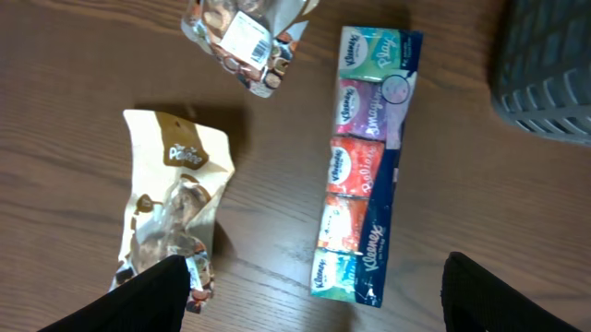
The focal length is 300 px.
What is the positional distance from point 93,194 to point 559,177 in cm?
54.5

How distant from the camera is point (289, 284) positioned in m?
0.36

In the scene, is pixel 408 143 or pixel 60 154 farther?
pixel 60 154

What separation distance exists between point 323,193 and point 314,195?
1.1 centimetres

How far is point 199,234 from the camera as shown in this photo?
1.135ft

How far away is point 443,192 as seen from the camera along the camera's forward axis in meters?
0.33

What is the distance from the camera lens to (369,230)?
280mm

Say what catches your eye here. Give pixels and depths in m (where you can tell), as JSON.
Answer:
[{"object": "crinkled tan pouch", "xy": [175, 203], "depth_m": 0.338}, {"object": "long film-wrapped tissue pack", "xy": [364, 158]}]

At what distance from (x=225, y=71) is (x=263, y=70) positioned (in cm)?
5.2

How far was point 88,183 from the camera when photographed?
15.01 inches

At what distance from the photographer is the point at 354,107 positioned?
0.913 feet

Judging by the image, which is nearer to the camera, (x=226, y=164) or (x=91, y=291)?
(x=226, y=164)

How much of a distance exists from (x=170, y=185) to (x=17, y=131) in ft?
0.75

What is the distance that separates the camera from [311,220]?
350 mm

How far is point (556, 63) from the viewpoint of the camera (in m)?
0.20

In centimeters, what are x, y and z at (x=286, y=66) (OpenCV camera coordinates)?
(-1.2, -11.2, 33.8)

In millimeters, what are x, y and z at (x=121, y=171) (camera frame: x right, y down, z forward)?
(-222, 7, 375)

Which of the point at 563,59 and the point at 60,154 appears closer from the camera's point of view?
the point at 563,59
